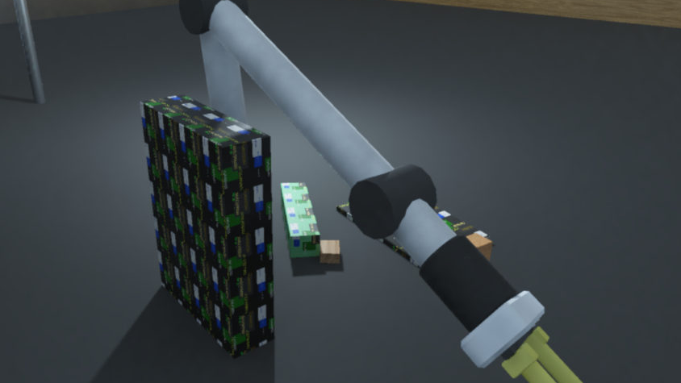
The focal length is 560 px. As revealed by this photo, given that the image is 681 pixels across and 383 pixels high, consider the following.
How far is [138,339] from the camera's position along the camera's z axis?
67.7 centimetres

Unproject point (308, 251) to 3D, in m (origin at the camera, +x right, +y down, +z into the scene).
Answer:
(-0.049, 0.093, 0.856)

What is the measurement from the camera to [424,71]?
204.4cm

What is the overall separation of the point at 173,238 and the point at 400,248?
1.152 feet

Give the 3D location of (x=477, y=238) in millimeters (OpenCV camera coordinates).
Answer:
(201, 69, 824)

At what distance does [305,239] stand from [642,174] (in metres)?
0.80

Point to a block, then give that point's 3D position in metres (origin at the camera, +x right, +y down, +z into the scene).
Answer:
(330,251), at (-0.015, 0.091, 0.842)

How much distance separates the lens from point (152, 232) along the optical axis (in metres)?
0.91

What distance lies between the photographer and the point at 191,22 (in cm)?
70.2

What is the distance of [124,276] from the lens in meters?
0.79

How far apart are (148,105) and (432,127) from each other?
92.5 cm

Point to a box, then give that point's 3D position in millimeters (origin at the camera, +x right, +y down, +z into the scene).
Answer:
(299,221), at (-64, 47, 883)

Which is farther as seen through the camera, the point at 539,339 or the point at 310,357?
the point at 310,357

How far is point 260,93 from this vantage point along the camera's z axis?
66.71 inches

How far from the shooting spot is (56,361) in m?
0.64

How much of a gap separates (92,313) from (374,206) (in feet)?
1.39

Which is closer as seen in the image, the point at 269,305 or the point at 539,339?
the point at 539,339

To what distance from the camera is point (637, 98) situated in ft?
5.86
